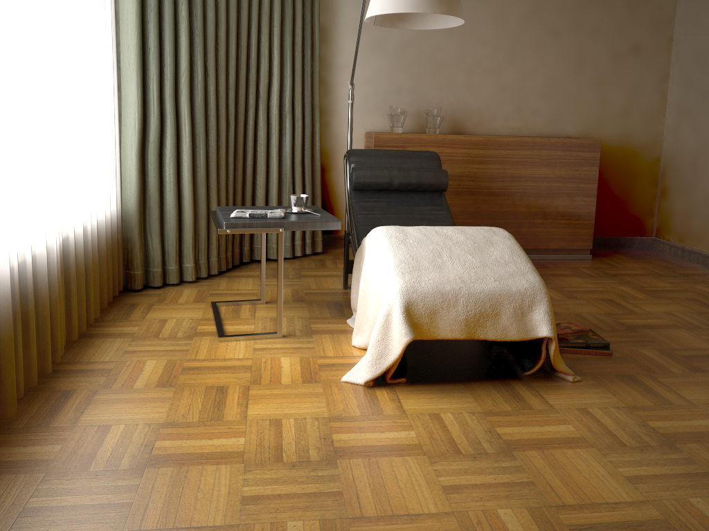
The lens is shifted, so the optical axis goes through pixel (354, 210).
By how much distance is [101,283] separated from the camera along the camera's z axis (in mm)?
2891

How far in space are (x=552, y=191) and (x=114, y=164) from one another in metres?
2.98

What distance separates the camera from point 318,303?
3.25 m

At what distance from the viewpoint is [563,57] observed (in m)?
4.76

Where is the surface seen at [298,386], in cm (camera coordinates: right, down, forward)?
(-20, 64, 221)

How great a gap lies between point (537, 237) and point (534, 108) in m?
1.05

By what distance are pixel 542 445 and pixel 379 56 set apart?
332 cm

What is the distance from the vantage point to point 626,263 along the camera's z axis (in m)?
4.48

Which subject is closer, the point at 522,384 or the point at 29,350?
the point at 29,350

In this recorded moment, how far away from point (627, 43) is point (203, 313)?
3.87 metres

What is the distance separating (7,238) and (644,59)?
4.68 m

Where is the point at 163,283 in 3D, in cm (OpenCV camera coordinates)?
(-110, 42, 354)

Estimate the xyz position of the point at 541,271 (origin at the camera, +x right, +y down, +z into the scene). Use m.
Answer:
(1.27, 0.41, 4.14)

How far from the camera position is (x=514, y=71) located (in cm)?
472

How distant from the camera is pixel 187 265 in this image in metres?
3.52

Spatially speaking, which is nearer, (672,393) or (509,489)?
(509,489)

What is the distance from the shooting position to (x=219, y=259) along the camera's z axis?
3.78 meters

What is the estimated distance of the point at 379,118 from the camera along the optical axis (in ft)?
15.2

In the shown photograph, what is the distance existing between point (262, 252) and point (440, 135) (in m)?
1.71

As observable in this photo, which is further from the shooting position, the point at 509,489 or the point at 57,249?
the point at 57,249

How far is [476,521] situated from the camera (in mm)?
1478

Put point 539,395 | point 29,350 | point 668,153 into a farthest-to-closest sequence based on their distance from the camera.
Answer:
point 668,153, point 539,395, point 29,350

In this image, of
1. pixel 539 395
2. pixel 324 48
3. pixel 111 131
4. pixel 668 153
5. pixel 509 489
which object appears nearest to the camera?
pixel 509 489
